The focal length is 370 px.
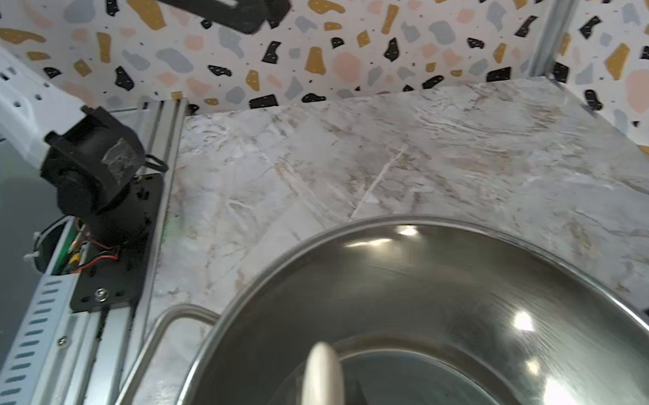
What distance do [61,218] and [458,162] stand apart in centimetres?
55.0

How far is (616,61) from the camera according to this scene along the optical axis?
0.61 metres

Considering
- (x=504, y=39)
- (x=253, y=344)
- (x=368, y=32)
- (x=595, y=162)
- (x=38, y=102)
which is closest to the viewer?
(x=253, y=344)

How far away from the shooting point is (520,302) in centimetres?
25.5

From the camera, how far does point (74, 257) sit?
0.44m

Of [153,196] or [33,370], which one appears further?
[153,196]

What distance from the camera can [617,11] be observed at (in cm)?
59.7

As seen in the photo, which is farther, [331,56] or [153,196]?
[331,56]

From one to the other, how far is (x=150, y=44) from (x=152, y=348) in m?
0.58

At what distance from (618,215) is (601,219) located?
0.99 inches

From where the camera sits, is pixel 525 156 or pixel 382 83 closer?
pixel 525 156

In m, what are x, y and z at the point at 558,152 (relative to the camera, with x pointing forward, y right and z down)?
(0.565, 0.357, -0.073)

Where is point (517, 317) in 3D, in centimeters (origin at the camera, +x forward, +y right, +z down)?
(25.9, 13.3, 7.3)

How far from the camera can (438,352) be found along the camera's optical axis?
0.943 feet

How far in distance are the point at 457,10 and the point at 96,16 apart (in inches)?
24.47

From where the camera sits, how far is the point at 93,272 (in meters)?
0.42

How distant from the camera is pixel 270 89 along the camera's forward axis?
0.71 m

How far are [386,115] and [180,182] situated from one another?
0.35 metres

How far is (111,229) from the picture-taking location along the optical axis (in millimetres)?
422

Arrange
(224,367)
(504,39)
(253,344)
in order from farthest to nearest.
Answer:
(504,39), (253,344), (224,367)

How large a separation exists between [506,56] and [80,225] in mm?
793

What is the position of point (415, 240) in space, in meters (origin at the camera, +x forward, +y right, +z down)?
(0.259, 0.063, 0.024)

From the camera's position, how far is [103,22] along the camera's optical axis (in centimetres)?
58.9
